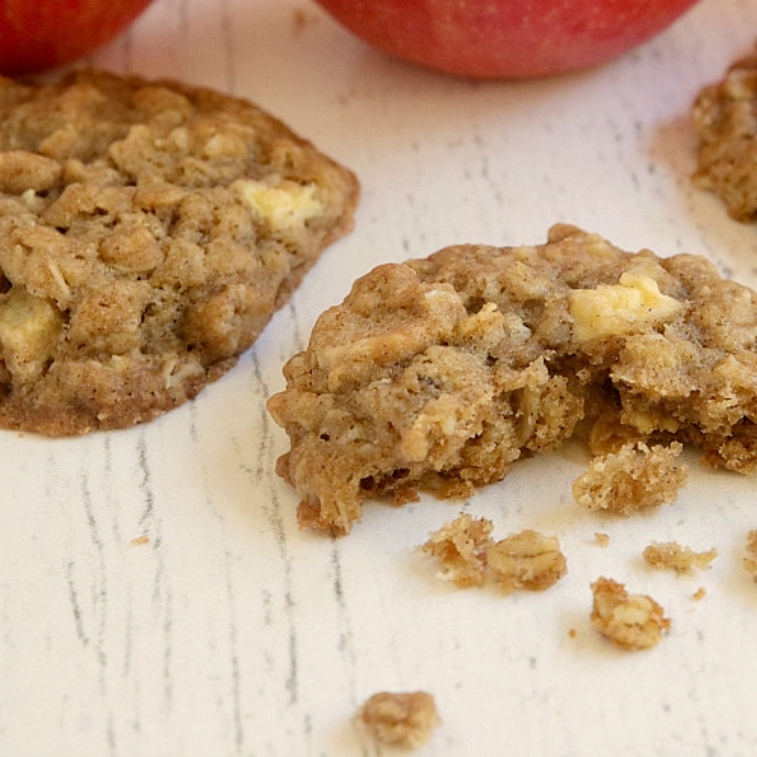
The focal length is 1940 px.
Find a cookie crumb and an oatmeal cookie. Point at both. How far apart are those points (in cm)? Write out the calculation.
Cookie crumb: at (494, 556), depth ≈ 22.9 cm
Oatmeal cookie: at (545, 371), depth ≈ 23.6 cm
Gap across the image ≈ 2.3 cm
Depth gap = 23.6 − 22.9 = 0.7 cm
Total distance = √(gap across the image² + depth gap²) = √(2.3² + 0.7²) = 2.4 cm
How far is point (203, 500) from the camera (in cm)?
23.9
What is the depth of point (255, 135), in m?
0.277
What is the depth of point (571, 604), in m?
0.227
